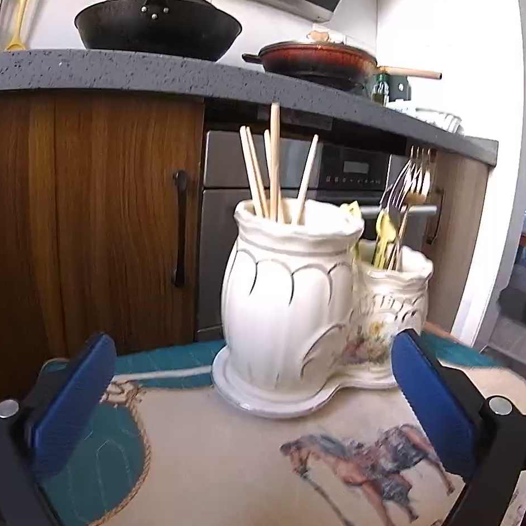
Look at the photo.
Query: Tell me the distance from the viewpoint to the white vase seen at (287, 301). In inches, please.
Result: Around 8 inches
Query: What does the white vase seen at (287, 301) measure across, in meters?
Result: Around 0.09 meters
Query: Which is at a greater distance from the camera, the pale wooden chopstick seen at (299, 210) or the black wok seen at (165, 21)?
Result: The black wok
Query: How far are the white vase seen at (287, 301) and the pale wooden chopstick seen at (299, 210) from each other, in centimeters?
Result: Around 8 centimeters
